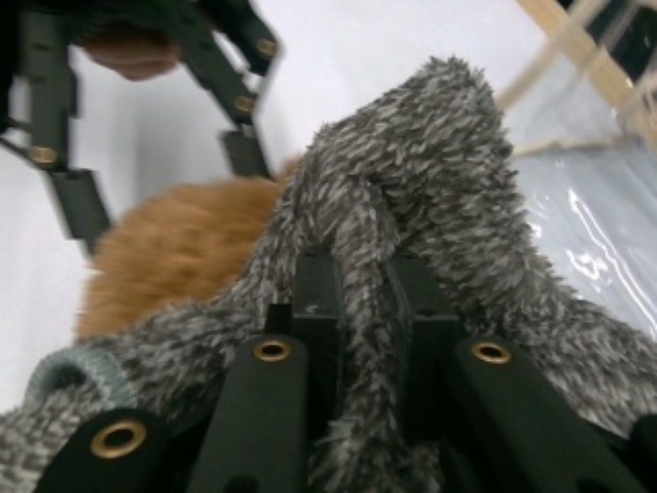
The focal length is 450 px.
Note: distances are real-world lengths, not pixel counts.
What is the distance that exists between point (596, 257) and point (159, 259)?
0.284m

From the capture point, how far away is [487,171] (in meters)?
0.097

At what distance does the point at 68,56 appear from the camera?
0.473ft

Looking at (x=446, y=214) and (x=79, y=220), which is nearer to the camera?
(x=446, y=214)

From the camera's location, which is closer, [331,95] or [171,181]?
[171,181]

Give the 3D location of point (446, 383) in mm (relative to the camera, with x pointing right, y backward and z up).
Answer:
(18, -68, -21)

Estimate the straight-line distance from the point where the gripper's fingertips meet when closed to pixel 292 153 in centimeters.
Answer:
21.1

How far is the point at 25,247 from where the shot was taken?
23.5 centimetres

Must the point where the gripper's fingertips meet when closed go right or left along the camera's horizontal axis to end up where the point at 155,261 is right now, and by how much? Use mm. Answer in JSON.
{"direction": "left", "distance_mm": 58}

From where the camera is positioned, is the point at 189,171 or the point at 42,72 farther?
the point at 189,171

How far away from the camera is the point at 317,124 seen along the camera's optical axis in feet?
1.085

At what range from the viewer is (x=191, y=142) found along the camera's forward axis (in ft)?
0.978

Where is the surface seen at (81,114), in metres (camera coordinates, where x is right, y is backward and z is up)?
(-0.168, -0.294, 0.090)

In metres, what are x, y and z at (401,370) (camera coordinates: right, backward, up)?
(0.012, -0.077, -0.021)

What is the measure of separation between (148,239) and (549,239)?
26.2 centimetres

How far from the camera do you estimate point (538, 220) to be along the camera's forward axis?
31.3 centimetres

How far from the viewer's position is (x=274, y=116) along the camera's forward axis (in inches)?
12.88

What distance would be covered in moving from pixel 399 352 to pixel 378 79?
33.9 centimetres

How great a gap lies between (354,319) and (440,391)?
0.066 ft

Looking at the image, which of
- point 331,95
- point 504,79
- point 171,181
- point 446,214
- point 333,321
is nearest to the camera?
point 333,321

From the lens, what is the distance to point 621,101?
1.363 ft

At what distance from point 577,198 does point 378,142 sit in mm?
293

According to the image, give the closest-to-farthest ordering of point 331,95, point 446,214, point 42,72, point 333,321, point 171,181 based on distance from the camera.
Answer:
point 333,321
point 446,214
point 42,72
point 171,181
point 331,95

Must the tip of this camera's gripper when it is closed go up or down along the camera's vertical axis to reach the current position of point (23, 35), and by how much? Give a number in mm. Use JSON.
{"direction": "up", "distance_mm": 74}

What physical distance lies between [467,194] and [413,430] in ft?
0.163

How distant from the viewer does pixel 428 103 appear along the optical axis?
0.098 metres

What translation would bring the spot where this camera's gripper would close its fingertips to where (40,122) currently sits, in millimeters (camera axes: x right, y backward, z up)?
(-98, -27, 47)
